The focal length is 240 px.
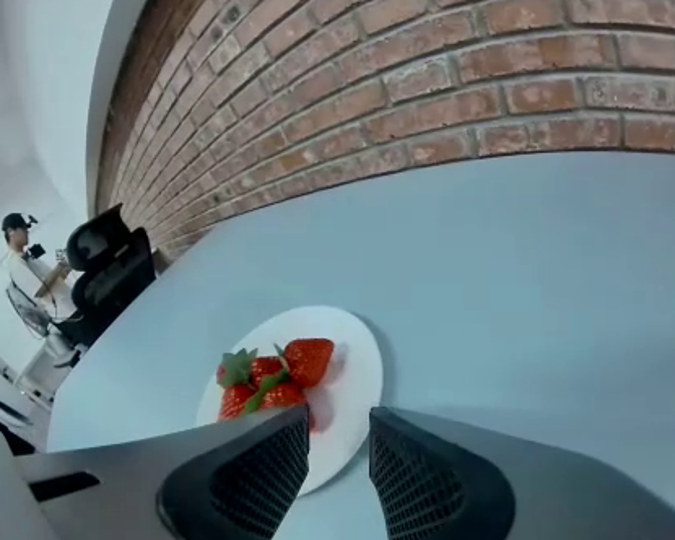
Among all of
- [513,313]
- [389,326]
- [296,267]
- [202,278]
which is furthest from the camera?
[202,278]

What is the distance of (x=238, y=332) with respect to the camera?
0.25 meters

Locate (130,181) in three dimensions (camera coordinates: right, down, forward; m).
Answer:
(-1.086, -0.482, 1.036)

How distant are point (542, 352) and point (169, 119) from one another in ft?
3.18

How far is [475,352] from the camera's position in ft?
0.43

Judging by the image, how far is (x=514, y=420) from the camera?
3.66 inches

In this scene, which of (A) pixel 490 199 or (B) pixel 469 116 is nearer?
(A) pixel 490 199

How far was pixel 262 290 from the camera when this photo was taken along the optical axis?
30.3 cm

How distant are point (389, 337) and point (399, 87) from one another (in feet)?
1.26

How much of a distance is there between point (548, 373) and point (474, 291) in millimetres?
77

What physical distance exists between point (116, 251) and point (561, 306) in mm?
1169

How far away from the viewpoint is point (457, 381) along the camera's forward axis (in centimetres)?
12.3

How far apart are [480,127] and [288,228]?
0.36m

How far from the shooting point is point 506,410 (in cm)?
9.9

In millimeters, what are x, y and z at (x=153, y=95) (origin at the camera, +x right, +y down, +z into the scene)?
(-573, -558, 574)

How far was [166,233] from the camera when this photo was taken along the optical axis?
3.958 feet

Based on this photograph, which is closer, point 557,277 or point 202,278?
point 557,277

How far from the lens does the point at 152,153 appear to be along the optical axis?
30.78 inches

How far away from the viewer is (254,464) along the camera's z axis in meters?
0.06

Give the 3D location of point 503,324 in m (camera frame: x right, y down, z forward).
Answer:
(0.105, 0.034, 0.136)

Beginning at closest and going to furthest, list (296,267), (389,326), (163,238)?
(389,326) → (296,267) → (163,238)

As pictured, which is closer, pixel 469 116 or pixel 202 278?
pixel 469 116

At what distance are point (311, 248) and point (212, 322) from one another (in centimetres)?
16.7
